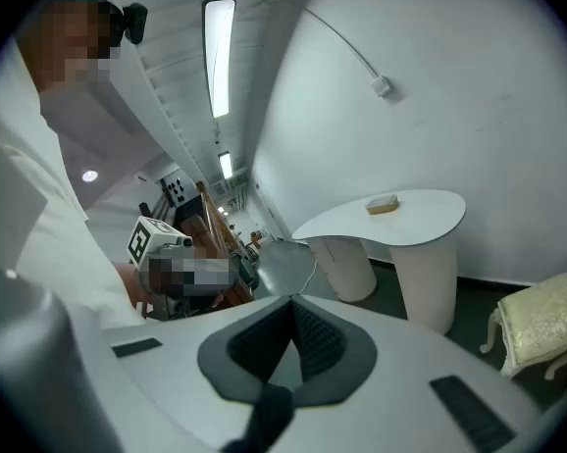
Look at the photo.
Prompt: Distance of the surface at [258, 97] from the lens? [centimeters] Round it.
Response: About 157 cm

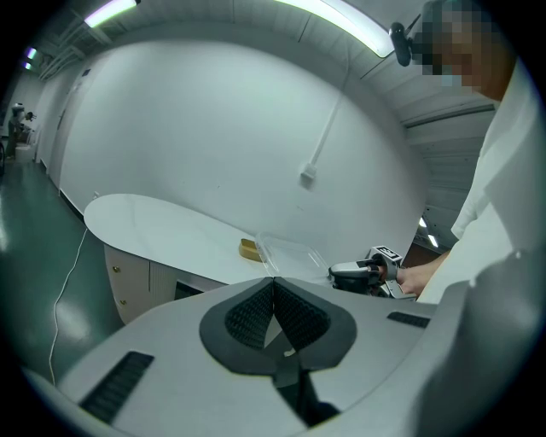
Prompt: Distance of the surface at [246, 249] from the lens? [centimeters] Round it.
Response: About 57 cm

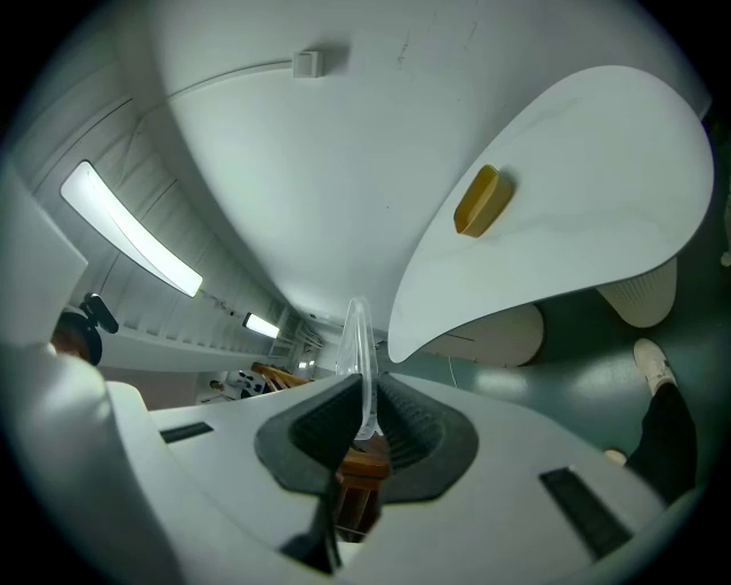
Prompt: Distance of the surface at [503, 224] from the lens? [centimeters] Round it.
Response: About 28 cm

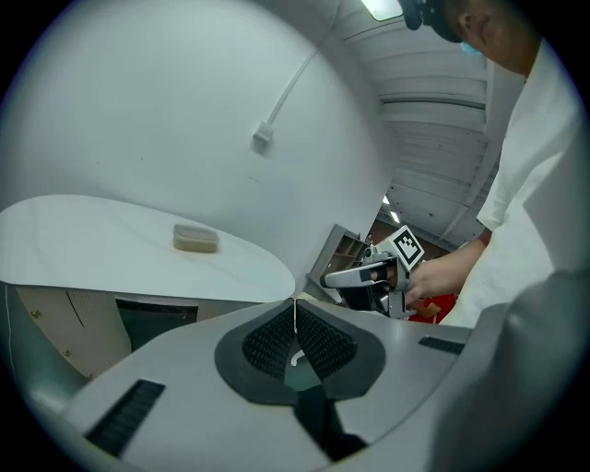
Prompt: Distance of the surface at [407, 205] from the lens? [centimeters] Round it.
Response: About 306 cm

